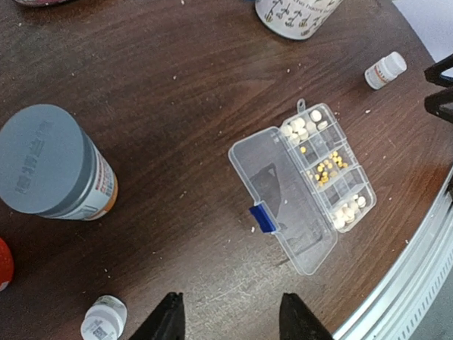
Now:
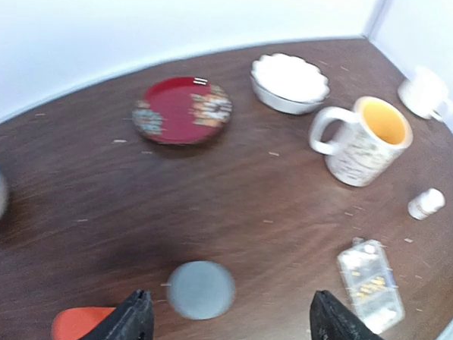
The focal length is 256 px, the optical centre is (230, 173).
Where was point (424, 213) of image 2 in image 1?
[382, 80]
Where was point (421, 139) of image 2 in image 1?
[369, 10]
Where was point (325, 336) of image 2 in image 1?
on the gripper
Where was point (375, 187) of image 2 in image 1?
[320, 45]
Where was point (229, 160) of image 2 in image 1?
[122, 13]
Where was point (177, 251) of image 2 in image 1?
hidden
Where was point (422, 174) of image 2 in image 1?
[374, 45]
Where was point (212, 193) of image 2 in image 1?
[97, 51]
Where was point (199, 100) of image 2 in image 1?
out of view
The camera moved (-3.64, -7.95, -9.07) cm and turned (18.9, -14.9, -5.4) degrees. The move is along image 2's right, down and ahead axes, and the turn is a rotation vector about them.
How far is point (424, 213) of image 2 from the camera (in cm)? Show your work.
Match in image 1: (382, 80)
Lens distortion: too large to triangulate
Depth by eye ≈ 34.3 cm
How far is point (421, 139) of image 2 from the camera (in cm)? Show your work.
Match in image 1: (369, 10)
Lens distortion: too large to triangulate
Depth by eye ≈ 45.8 cm
